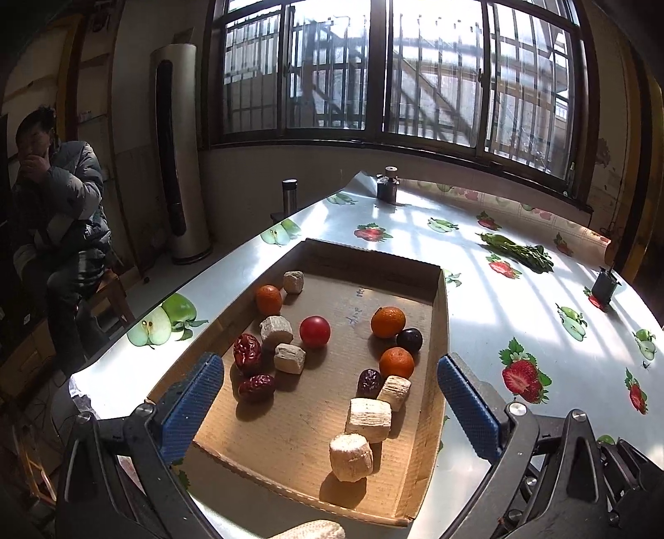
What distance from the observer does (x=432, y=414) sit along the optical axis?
0.163m

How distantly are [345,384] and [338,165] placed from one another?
4.453 feet

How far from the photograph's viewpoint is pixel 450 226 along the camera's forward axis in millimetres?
547

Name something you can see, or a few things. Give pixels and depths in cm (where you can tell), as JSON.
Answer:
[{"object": "metal flask", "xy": [289, 197], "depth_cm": 118.5}, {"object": "shallow cardboard tray", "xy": [440, 331], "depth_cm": 23.8}, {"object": "red tomato", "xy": [315, 331], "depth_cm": 23.2}, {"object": "person", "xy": [58, 216]}, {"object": "dark plum", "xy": [410, 339], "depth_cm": 23.4}]

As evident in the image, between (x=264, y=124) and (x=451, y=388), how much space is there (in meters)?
1.962

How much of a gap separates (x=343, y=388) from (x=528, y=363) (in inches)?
8.61

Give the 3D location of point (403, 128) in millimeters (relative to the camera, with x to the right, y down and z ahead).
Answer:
(416, -874, 1245)

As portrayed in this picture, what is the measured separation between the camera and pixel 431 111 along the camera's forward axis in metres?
1.121

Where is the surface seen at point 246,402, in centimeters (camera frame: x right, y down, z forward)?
(-7.1, 10.4, 18.9)

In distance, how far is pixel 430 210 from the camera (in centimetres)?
64.0

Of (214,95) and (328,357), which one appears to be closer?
(328,357)

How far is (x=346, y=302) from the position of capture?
0.304 m

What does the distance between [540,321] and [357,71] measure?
5.111 ft

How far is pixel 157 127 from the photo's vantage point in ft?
3.922

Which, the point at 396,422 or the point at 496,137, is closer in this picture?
the point at 396,422

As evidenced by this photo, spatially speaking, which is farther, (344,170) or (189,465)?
(344,170)

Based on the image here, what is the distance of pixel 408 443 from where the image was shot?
16.3 centimetres

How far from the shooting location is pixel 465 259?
41.4 centimetres
